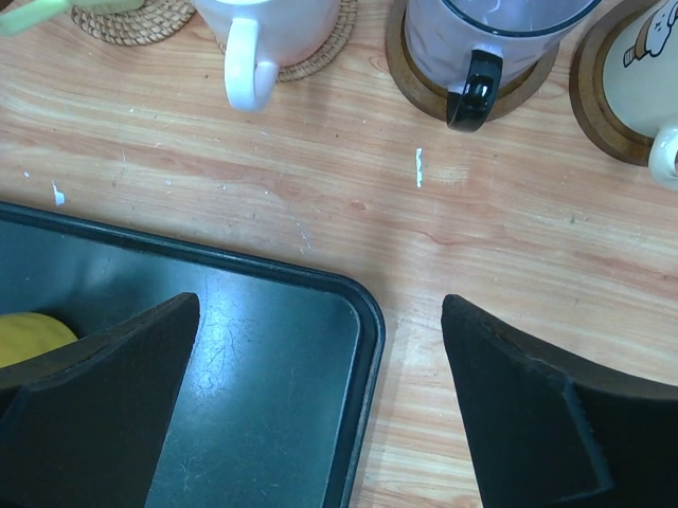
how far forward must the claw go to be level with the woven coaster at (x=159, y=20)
About 0.215m.
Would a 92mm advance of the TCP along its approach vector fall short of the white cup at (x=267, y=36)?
Yes.
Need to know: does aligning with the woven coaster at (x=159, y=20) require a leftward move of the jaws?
Yes.
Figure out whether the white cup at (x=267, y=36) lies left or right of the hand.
Left, that's it.
